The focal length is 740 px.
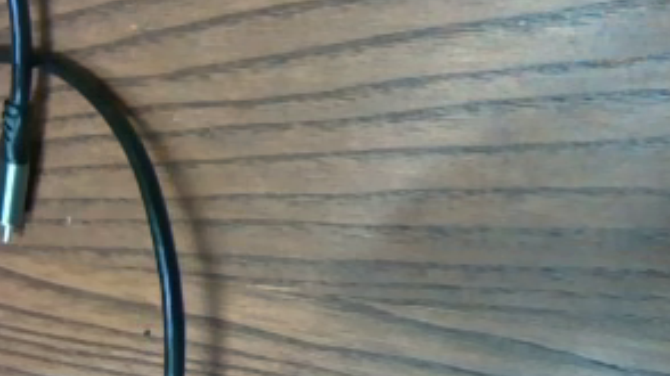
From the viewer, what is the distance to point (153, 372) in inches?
8.46

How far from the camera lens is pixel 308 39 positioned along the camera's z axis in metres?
0.169

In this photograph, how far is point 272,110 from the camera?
178 millimetres

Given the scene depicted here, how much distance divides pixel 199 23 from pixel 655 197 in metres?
0.112

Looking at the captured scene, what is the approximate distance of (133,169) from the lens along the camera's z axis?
193mm

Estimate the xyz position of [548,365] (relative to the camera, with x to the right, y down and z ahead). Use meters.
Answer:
(0.047, 0.039, 0.156)

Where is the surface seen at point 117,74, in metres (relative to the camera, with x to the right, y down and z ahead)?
(-0.055, -0.029, 0.198)

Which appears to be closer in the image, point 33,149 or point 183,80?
point 183,80

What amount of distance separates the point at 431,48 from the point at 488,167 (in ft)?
0.091

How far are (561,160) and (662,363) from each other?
0.153 ft

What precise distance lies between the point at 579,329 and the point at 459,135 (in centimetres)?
4.8

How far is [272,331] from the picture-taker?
0.627ft

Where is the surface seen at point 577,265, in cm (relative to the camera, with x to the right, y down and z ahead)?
(5.1, 1.6, 14.9)

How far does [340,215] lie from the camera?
17.4 cm

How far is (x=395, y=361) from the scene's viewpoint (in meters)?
0.175

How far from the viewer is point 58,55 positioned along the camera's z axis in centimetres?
20.7

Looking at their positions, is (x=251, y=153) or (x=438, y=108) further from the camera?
(x=251, y=153)

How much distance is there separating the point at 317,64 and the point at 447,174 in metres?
0.039

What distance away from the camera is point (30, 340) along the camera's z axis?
0.238 metres

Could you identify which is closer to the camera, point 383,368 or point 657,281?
point 657,281

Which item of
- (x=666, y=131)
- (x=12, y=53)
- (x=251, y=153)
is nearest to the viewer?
(x=666, y=131)

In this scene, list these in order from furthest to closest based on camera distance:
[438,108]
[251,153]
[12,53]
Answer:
[12,53] > [251,153] > [438,108]

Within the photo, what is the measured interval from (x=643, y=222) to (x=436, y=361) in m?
0.058
